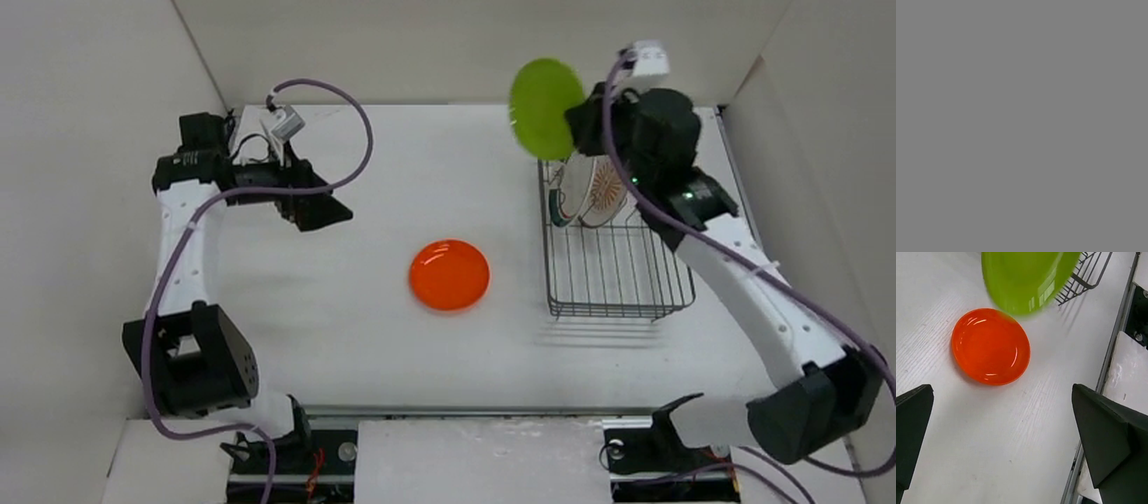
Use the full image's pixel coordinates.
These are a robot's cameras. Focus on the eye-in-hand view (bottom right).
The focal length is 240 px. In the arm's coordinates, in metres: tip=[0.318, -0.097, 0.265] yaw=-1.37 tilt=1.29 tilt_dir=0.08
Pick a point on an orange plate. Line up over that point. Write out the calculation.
Orange plate: pixel (990, 346)
Going straight down, the gripper lands at: (947, 429)
Offset right in the picture ≈ 0.065 m
Offset up in the picture ≈ 0.152 m
Picture right, in the arm's axes = (cos(yaw), sin(yaw)) = (cos(-1.37), sin(-1.37)) = (0.199, -0.980)
Picture up, in the arm's axes = (-sin(yaw), cos(yaw)) = (0.980, 0.199)
Move = offset right × picture right + offset up × picture up = 0.065 × (0.199, -0.980) + 0.152 × (0.980, 0.199) = (0.162, -0.033) m
Goal = tip + move = (0.318, -0.097) + (0.162, -0.033) = (0.480, -0.130) m
Length of the move = √(0.162² + (-0.033)²) = 0.165 m
Lined up before the move (within 0.02 m)? 0.165 ≥ 0.02, so no
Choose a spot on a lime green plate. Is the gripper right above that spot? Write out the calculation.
Lime green plate: pixel (1032, 258)
Going straight down, the gripper lands at: (947, 429)
Offset right in the picture ≈ 0.035 m
Offset up in the picture ≈ 0.134 m
Picture right, in the arm's axes = (cos(yaw), sin(yaw)) = (cos(-1.37), sin(-1.37)) = (0.199, -0.980)
Picture up, in the arm's axes = (-sin(yaw), cos(yaw)) = (0.980, 0.199)
Move = offset right × picture right + offset up × picture up = 0.035 × (0.199, -0.980) + 0.134 × (0.980, 0.199) = (0.138, -0.008) m
Goal = tip + move = (0.318, -0.097) + (0.138, -0.008) = (0.456, -0.105) m
Length of the move = √(0.138² + (-0.008)²) = 0.138 m
Lined up (within 0.02 m)? 0.138 ≥ 0.02, so no
